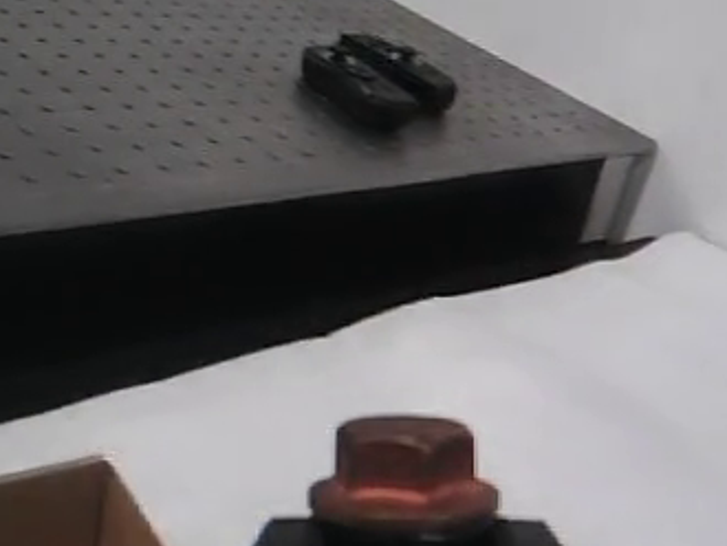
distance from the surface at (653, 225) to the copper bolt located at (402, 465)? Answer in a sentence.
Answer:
It's about 0.785 m.
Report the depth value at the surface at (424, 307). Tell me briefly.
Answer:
Maybe 0.624 m.
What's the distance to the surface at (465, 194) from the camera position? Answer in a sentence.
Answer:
It's about 0.696 m away.
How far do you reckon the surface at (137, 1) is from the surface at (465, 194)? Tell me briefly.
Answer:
0.317 m or so.
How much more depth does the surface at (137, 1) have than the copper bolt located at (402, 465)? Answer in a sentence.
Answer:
That's about 0.728 m.
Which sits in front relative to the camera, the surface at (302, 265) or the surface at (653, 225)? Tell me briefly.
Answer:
The surface at (302, 265), I think.
